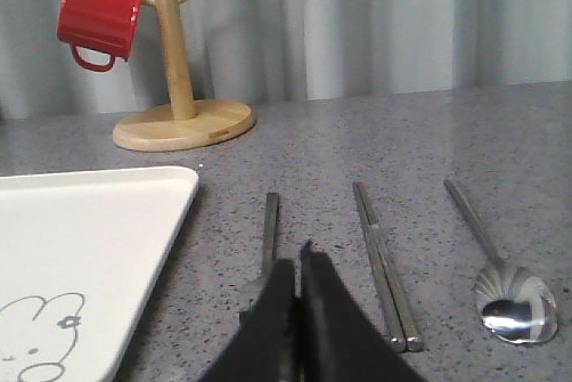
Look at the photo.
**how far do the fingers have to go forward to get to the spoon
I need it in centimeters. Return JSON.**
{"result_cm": 13}

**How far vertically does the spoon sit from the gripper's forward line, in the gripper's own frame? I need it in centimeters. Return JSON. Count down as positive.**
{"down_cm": 10}

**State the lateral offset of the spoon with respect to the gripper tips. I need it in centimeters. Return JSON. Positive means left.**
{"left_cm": -11}

